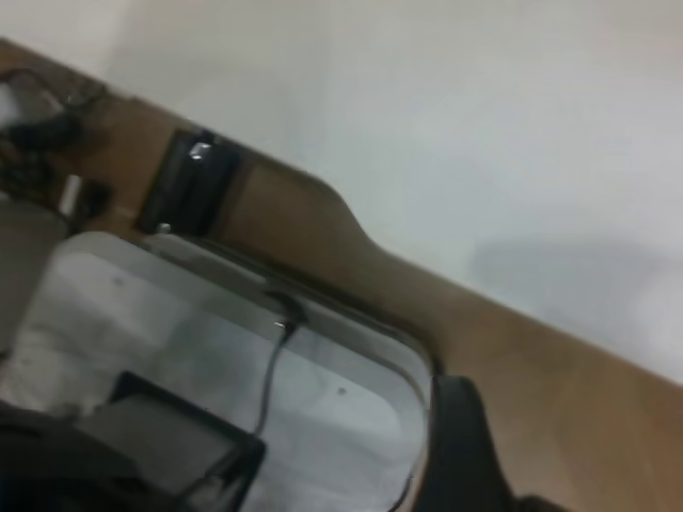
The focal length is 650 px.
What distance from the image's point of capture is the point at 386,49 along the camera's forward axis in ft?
1.29

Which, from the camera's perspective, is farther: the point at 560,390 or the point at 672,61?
the point at 560,390

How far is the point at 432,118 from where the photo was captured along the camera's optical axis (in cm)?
39.0

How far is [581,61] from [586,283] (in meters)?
0.13

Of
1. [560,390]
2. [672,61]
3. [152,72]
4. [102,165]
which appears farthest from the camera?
[102,165]

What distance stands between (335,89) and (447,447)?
0.33 m

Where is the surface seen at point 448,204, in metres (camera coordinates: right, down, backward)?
(0.068, -0.034, -0.390)

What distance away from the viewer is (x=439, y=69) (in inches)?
15.26

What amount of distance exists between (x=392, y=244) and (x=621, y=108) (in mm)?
150

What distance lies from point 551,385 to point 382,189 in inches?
29.08

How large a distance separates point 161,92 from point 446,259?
0.693 ft

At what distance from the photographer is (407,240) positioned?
0.40 metres

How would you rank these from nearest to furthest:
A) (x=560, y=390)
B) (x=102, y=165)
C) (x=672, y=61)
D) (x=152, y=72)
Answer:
1. (x=672, y=61)
2. (x=152, y=72)
3. (x=560, y=390)
4. (x=102, y=165)

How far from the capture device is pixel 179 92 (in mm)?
419

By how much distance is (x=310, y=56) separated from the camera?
40.2 centimetres

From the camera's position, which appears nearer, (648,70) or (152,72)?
(648,70)

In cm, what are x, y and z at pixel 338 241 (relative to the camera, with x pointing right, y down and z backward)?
(0.5, -3.3, -107.7)

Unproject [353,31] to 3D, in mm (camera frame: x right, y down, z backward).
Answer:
(11, -140, -396)

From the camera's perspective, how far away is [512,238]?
0.38 m

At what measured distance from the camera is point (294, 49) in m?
0.40

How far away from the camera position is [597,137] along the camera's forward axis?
37.3 cm

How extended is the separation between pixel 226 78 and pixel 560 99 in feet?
0.67

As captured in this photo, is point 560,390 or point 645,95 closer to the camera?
point 645,95
